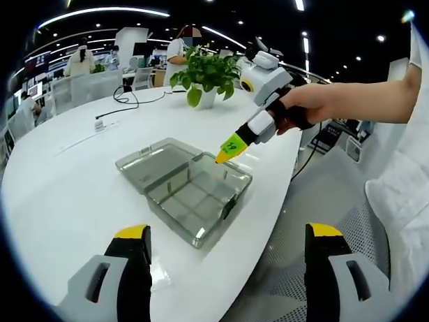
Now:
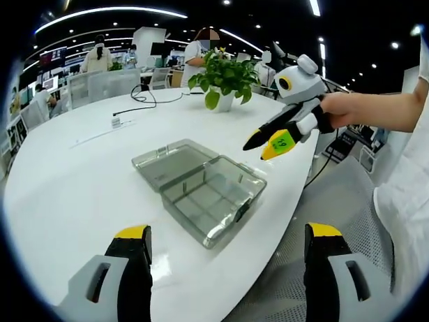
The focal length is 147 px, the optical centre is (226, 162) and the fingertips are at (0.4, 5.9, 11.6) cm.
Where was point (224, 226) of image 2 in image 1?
[212, 224]
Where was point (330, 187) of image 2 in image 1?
[318, 178]
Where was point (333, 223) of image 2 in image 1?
[324, 216]
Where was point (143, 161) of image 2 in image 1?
[127, 164]
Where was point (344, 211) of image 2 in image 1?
[334, 203]
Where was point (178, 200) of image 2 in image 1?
[163, 200]
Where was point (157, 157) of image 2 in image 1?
[141, 158]
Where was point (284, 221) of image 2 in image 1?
[274, 214]
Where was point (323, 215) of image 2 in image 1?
[313, 207]
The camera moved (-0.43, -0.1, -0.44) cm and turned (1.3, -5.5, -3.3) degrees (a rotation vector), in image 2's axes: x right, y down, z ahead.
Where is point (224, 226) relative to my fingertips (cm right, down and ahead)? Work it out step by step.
In image 1: (212, 224)
Lens distortion: small
With the camera's turn undone = (212, 224) rotated by (-1.3, 5.5, 3.3) degrees = (222, 227)
Parallax in x = 222 - 224 = -2 px, too small to triangulate
Estimated depth: about 18.5 cm
Right of the camera: about -0.2 cm
Down from the camera: about 8.7 cm
From the fingertips = (right, down, depth) - fingertips = (-0.2, 8.7, 18.5) - (0.4, 5.9, 11.6) = (-0.6, 2.8, 6.9) cm
Is that point where the fingertips would close? no
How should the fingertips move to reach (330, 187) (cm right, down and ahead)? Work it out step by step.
In image 1: (318, 178)
Lens distortion: too large to triangulate
Estimated depth: about 26.1 cm
Right of the camera: about 22.7 cm
Down from the camera: about 5.6 cm
From the fingertips = (right, down, depth) - fingertips = (22.7, 5.6, 26.1) - (0.4, 5.9, 11.6) = (22.3, -0.3, 14.5) cm
Is that point where the fingertips would close? no
